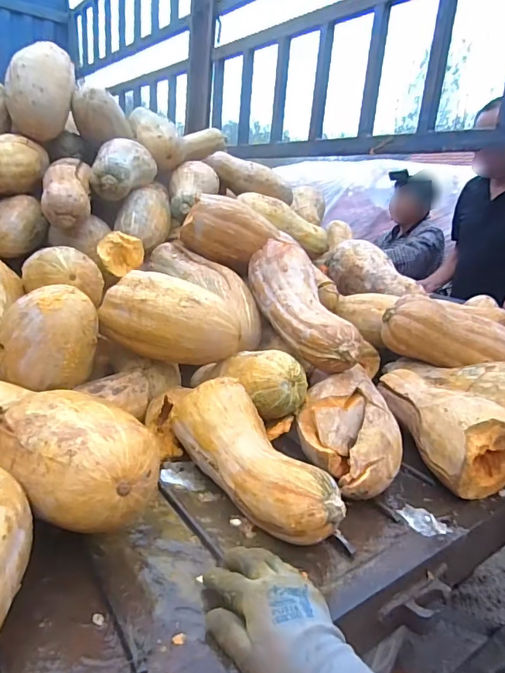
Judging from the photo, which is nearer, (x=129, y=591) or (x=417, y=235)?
(x=129, y=591)

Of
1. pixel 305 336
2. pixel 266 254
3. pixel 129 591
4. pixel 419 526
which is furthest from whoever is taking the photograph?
pixel 266 254

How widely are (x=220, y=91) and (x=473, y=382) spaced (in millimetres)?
2083

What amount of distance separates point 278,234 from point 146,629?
777mm

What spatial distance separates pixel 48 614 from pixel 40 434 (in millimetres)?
161

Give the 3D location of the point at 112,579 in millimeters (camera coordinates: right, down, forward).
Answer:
(-137, 238, 442)

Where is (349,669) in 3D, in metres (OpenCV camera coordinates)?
(0.074, 0.256, 0.347)

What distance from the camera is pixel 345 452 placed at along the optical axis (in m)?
0.597

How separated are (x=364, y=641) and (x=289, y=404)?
0.282m

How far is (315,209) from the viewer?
1.463 meters

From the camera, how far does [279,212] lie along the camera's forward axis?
1250 millimetres

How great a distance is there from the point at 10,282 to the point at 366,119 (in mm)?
1314

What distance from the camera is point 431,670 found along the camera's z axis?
1.343m

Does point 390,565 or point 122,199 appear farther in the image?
point 122,199

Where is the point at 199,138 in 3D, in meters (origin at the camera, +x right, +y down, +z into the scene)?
(-0.160, -0.601, 1.391)

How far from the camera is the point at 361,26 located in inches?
63.46

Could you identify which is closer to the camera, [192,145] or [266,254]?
[266,254]

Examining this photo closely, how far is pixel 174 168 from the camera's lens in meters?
1.226

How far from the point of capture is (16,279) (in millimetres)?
739

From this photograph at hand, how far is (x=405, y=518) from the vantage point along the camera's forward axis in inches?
22.53

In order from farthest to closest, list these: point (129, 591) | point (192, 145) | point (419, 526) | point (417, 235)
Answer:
point (417, 235) → point (192, 145) → point (419, 526) → point (129, 591)

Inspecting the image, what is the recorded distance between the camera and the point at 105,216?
1.001m

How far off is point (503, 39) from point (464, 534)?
171.0 cm
